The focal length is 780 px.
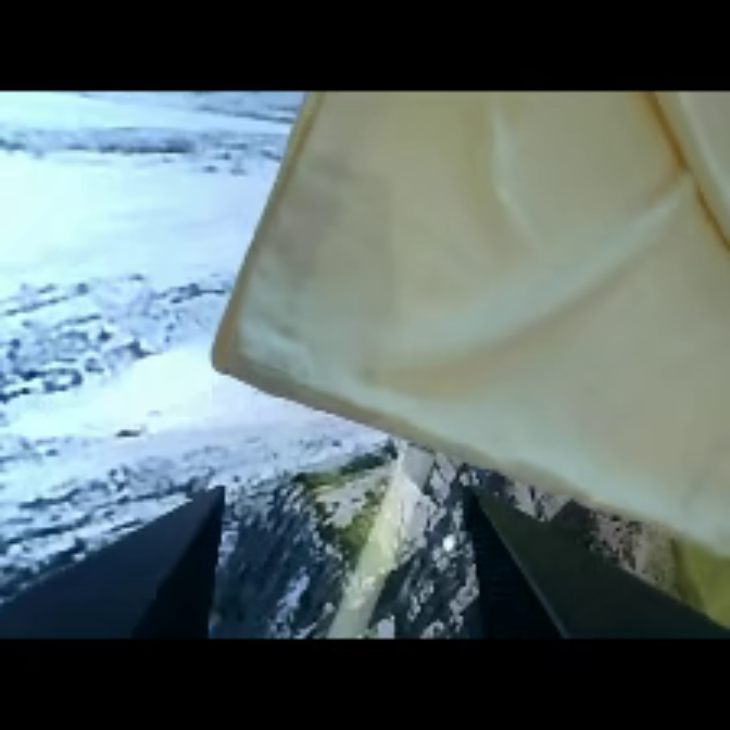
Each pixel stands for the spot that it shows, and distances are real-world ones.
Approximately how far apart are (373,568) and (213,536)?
0.14 meters

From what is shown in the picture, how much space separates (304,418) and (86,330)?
0.257ft

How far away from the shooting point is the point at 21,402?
202 millimetres

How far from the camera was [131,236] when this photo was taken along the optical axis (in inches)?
8.55

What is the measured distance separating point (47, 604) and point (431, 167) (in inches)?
8.69

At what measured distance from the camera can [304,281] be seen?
0.25 m

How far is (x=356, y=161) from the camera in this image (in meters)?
0.26

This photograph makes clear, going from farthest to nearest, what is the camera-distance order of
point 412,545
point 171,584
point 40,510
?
point 412,545
point 40,510
point 171,584

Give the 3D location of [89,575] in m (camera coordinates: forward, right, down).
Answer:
(0.115, -0.037, 0.029)

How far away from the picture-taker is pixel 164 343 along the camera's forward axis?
22.6 centimetres

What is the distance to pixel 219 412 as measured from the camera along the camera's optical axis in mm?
239

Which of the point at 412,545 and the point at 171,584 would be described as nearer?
the point at 171,584

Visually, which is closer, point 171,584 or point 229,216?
point 171,584

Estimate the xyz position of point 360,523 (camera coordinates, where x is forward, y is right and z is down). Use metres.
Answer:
(0.276, 0.007, 0.051)

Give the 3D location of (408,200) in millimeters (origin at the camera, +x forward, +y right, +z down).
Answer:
(278, 24, -63)

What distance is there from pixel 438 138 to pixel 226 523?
0.15 m

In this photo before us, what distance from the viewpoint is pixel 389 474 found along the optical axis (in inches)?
11.11

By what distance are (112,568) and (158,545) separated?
0.01 m

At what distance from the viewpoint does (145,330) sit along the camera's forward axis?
0.22 m

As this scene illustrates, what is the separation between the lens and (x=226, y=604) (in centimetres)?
24.5

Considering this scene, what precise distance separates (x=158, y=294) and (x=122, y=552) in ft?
0.37

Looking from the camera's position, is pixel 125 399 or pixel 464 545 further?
pixel 464 545

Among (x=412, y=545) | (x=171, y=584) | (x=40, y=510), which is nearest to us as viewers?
(x=171, y=584)
